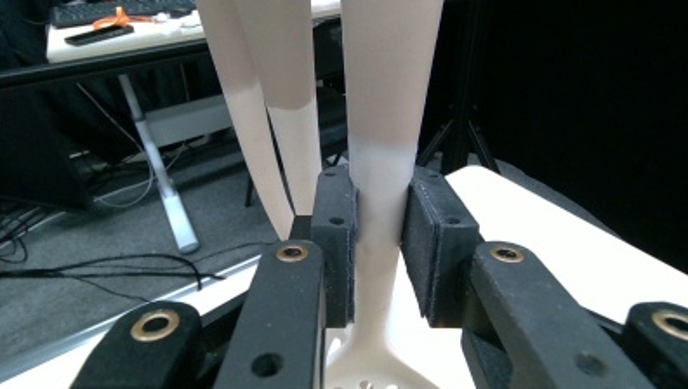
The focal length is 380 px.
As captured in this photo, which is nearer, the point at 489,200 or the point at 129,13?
the point at 489,200

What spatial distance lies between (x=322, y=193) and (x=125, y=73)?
3.055 feet

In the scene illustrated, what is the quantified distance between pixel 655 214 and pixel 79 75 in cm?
149.6

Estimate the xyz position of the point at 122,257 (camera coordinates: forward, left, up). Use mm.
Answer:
(1411, 823, -236)

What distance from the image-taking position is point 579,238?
18.81 inches

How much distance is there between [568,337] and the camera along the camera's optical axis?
0.054 m

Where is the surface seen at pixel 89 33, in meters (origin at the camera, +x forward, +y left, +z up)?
(1.028, 0.685, 0.433)

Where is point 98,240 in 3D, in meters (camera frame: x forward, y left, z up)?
(1.492, 0.965, -0.181)

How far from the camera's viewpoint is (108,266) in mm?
1384

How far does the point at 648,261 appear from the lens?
439 mm

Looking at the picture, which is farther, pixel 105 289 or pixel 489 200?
pixel 105 289

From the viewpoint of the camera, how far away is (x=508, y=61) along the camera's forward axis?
4.274 ft

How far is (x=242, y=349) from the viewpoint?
53 millimetres

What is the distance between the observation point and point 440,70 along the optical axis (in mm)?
1415

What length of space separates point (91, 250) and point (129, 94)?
2.003 ft

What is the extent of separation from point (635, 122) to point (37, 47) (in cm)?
181.1

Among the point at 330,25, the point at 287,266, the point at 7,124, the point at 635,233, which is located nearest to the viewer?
the point at 287,266

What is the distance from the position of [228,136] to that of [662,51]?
1.863 m

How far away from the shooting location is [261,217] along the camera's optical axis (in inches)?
61.58

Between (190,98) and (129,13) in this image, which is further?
(190,98)

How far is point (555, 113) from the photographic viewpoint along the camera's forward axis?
121.2 cm

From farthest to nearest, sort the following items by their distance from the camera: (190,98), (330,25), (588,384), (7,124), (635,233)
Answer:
(190,98) → (7,124) → (635,233) → (330,25) → (588,384)

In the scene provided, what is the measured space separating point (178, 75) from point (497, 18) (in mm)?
1288
